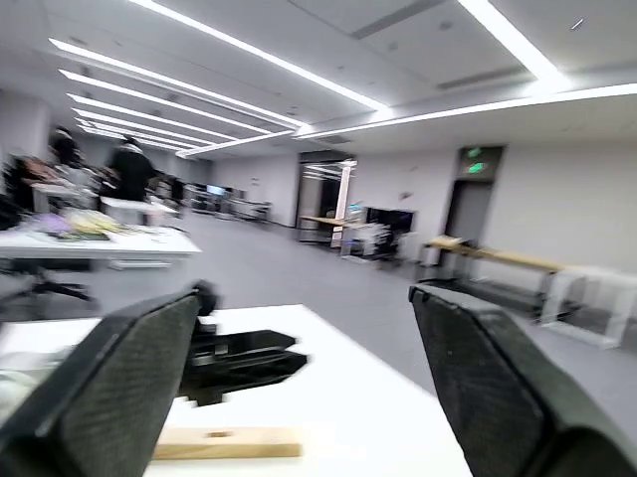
Q1. Give me the depth of the spot at pixel 468,302. Give it in cm. Tell me briefly.
A1. Approximately 7.5 cm.

Q2. What is the distance between the spot at pixel 54,375 and the spot at pixel 468,302, measured point to point? Give it in cm. Tell me briefly.
A2. ~9.1 cm

Q3. Which is closer to the camera if you compare the spot at pixel 487,338 and the spot at pixel 46,324? Tell me briefly.
A3. The nearer one is the spot at pixel 487,338.

Q4. What's farther from the viewpoint: the spot at pixel 314,318 or the spot at pixel 54,375? Tell me briefly.
A4. The spot at pixel 314,318, it's more distant.

Q5. distance from camera to the spot at pixel 166,321? Give it in cm. Tell me briefly.
A5. The spot at pixel 166,321 sits about 7.9 cm away.

Q6. If I'm looking through this camera, how far away is the spot at pixel 141,305? Give it in cm. Tell me briefly.
A6. About 7.9 cm.

Q7. What's the straight distance from the spot at pixel 141,305 over to the spot at pixel 314,318? Give it in cm. Tell me briefly.
A7. I get 79.6 cm.

